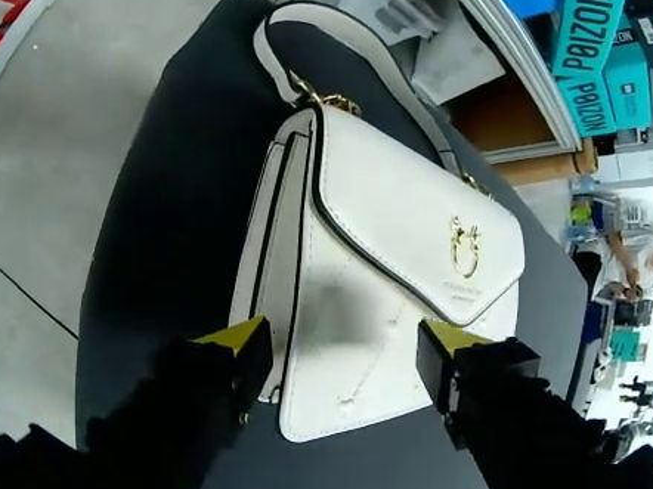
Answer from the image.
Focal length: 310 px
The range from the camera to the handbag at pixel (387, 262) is 117 mm.
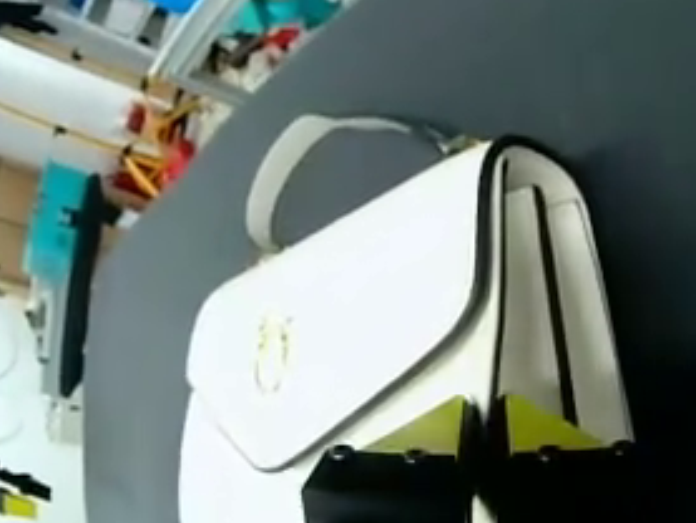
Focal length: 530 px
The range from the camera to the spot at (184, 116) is 3570 mm.
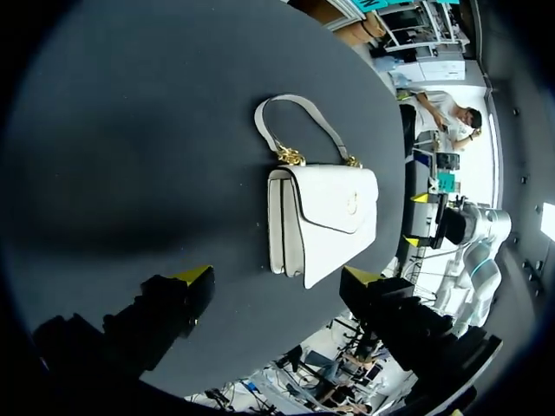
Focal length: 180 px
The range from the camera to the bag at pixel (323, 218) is 201 mm.
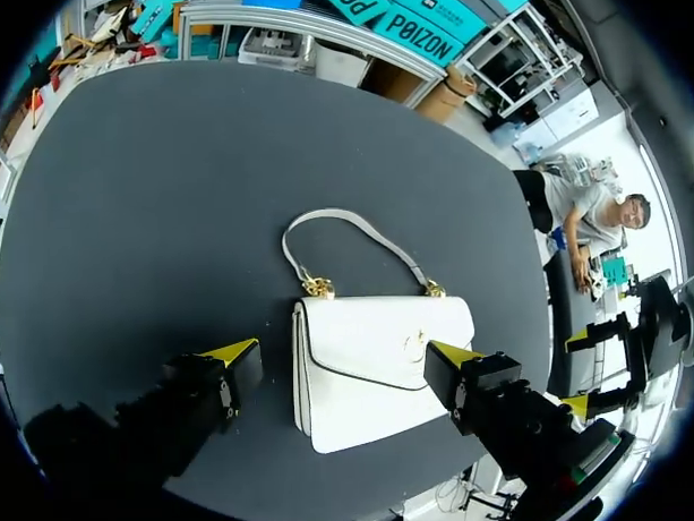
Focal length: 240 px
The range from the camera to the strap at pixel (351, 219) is 277 mm.
